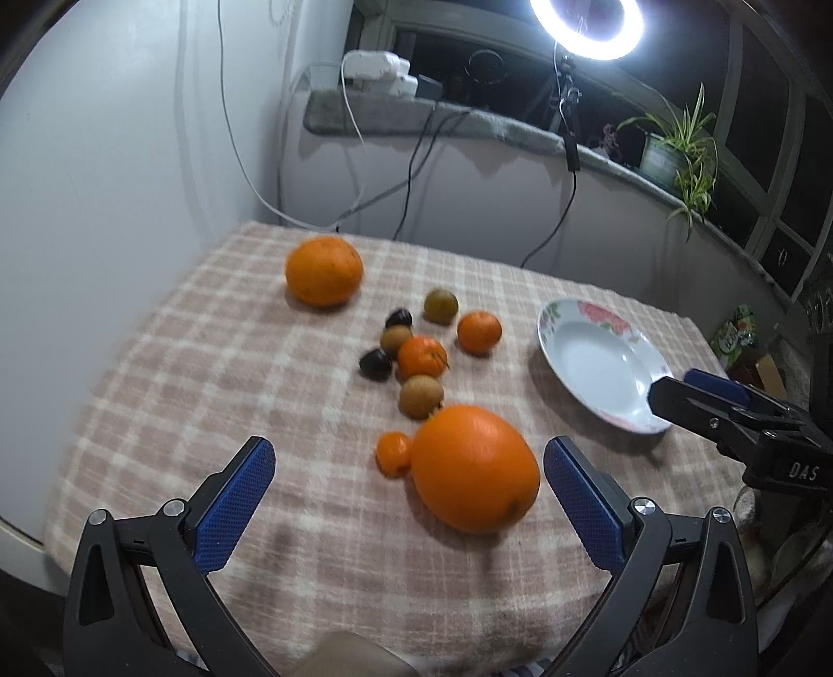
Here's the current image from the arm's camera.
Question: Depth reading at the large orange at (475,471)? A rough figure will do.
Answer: 6 inches

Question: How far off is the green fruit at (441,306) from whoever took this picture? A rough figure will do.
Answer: 11 inches

